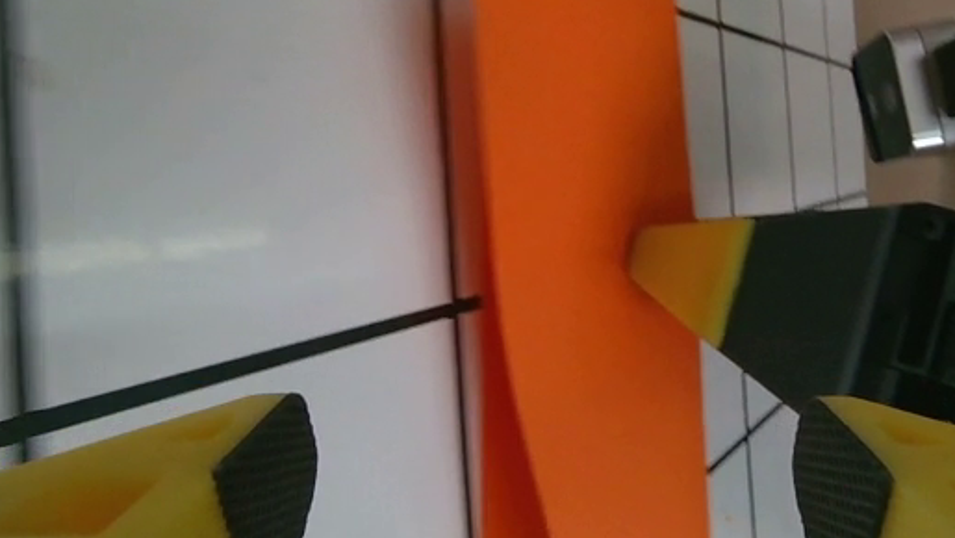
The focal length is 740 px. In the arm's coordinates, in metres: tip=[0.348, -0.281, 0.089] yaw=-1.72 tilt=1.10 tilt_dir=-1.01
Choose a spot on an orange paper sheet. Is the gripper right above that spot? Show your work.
Orange paper sheet: at (577, 36)
Going straight down, the gripper lands at: (205, 378)
Error right in the image ~ 0.083 m
Error up in the image ~ 0.084 m
Image right, in the arm's axes = (cos(yaw), sin(yaw)) = (cos(-1.72), sin(-1.72)) = (-0.149, -0.989)
Image up, in the arm's axes = (-sin(yaw), cos(yaw)) = (0.989, -0.149)
Move = error right * image right + error up * image up = 0.083 * (-0.149, -0.989) + 0.084 * (0.989, -0.149) = (0.071, -0.095) m
Target = tip + move = (0.348, -0.281) + (0.071, -0.095) = (0.419, -0.376) m
Length of the move = sqrt(0.071**2 + (-0.095)**2) = 0.119 m
Lined up (within 0.02 m)? 0.119 >= 0.02, so no
